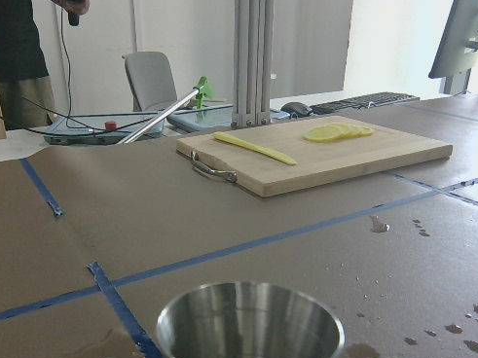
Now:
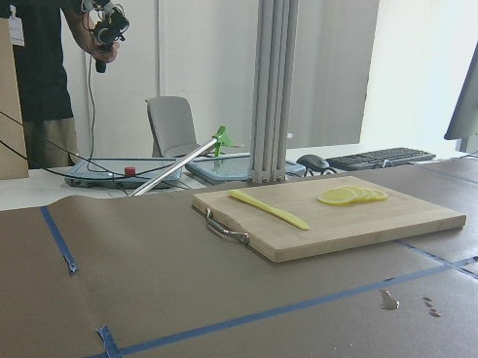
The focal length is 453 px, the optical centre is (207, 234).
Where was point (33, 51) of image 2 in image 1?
[1, 5]
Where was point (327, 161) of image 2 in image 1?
[311, 108]
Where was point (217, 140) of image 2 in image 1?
[199, 91]
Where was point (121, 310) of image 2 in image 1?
[110, 247]
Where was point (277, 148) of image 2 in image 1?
[261, 91]
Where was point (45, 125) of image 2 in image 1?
[20, 85]
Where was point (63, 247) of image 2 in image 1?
[47, 194]
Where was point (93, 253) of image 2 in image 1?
[78, 197]
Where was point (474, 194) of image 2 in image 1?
[460, 127]
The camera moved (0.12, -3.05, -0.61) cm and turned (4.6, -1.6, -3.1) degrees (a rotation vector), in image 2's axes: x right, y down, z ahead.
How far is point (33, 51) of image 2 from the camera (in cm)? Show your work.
Match in image 1: (1, 5)
Lens distortion: small
With the camera's turn undone = (1, 5) rotated by (-4.6, 1.6, 3.1) degrees = (34, 41)
Parallax in y = 41 - 51 = -10 px
Pixels from centre = 41 - 234 = -193 px
Depth = (focal length * move down - pixels from centre * move ahead) / parallax = (453 * (-3.05) - (-193) * (-0.61)) / (-10) = (-1381.65 - 117.73) / (-10) = -1499.38 / (-10) = 149.9 cm
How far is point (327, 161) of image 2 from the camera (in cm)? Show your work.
Match in image 1: (311, 108)
Lens distortion: small
With the camera's turn undone = (311, 108) rotated by (-4.6, 1.6, 3.1) degrees = (328, 152)
Parallax in y = 152 - 161 = -9 px, too small to triangulate
Depth: about 146.2 cm
